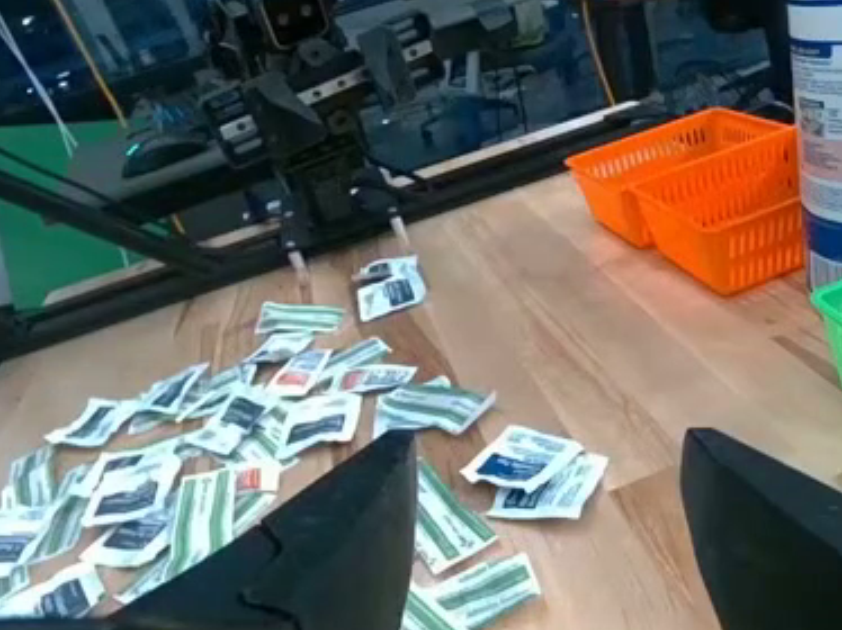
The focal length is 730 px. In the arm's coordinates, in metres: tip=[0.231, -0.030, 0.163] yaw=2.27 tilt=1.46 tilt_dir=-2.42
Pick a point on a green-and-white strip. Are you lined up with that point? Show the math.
Green-and-white strip: pixel (489, 588)
Spot straight below the gripper: below the image
Error right in the image: about -0.060 m
Error up in the image: about 0.147 m
Image right, in the arm's axes = (cos(yaw), sin(yaw)) = (cos(2.27), sin(2.27)) = (-0.644, 0.765)
Image up, in the arm's axes = (-sin(yaw), cos(yaw)) = (-0.765, -0.644)
Move = error right * image right + error up * image up = -0.060 * (-0.644, 0.765) + 0.147 * (-0.765, -0.644) = (-0.074, -0.141) m
Goal = tip + move = (0.231, -0.030) + (-0.074, -0.141) = (0.157, -0.171) m
Distance to move = sqrt((-0.074)^2 + (-0.141)^2) = 0.159 m
Lined up (within 0.02 m)? 0.159 >= 0.02, so no
